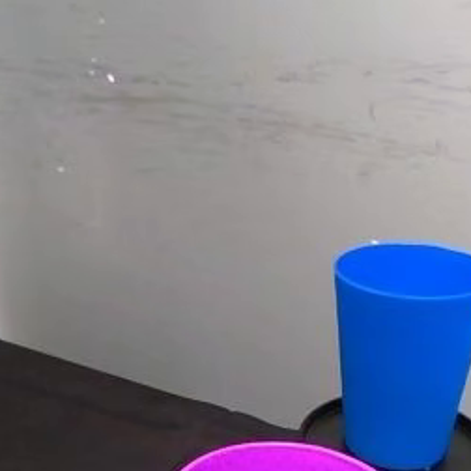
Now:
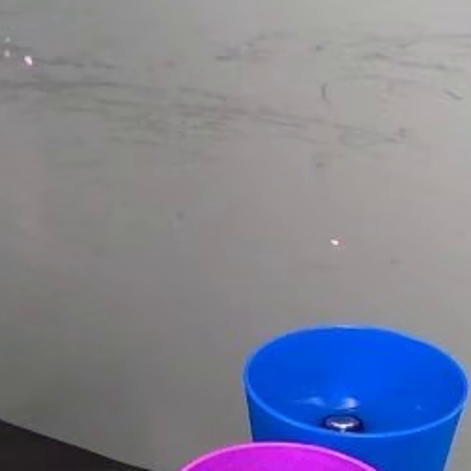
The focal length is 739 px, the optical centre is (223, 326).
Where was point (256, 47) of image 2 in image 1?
[315, 71]
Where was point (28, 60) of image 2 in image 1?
[111, 78]
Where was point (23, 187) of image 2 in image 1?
[95, 191]
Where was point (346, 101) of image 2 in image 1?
[391, 119]
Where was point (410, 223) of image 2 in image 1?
[442, 225]
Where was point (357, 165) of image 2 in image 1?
[398, 174]
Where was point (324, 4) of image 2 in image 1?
[375, 36]
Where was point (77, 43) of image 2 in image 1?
[156, 65]
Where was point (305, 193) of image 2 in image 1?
[351, 198]
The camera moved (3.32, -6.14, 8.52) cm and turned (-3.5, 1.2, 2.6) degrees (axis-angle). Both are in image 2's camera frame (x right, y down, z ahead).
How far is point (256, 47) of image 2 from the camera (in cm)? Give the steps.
Same point in image 1: (315, 71)
Lens distortion: small
Corrected for the turn = (315, 71) rotated by (3.5, -1.2, -2.6) degrees = (288, 16)
Disparity in x = 288 - 256 = 32 px
Pixels from centre = 288 - 223 = 65 px
Depth = (focal length · move right - pixels from centre · move ahead) / disparity = (739 · 3.32 - 65 · 8.52) / 32 = (2453.48 - 553.8) / 32 = 1899.68 / 32 = 59.4 cm
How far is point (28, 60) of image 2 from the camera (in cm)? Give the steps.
Same point in image 1: (111, 78)
Lens distortion: small
Corrected for the turn = (111, 78) rotated by (3.5, -1.2, -2.6) degrees = (80, 32)
Disparity in x = 80 - 28 = 52 px
Pixels from centre = 80 - 223 = -143 px
Depth = (focal length · move right - pixels from centre · move ahead) / disparity = (739 · 3.32 - (-143) · 8.52) / 52 = (2453.48 - (-1218.36)) / 52 = 3671.84 / 52 = 70.6 cm
